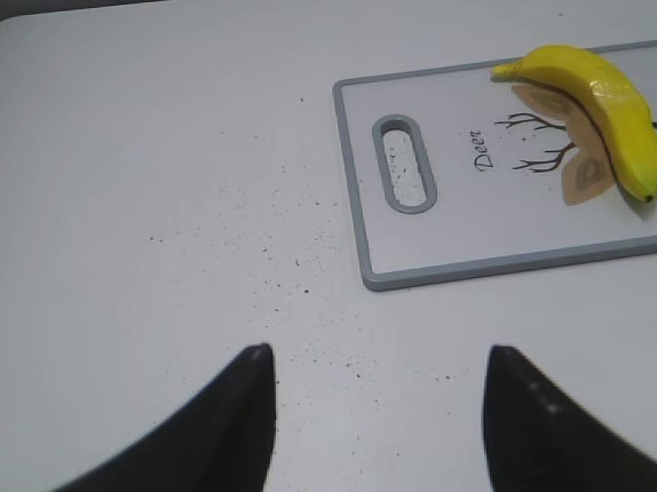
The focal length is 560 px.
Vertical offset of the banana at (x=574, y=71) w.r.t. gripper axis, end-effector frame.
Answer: 4.0 centimetres up
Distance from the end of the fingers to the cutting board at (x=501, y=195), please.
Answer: Approximately 32.7 centimetres
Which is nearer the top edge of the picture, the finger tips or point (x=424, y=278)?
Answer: Point (x=424, y=278)
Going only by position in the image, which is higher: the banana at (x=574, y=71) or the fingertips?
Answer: The banana at (x=574, y=71)
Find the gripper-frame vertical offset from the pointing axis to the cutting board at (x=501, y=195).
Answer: 4.5 centimetres down
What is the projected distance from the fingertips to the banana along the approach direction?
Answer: Approximately 37.4 centimetres
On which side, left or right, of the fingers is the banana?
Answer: Right
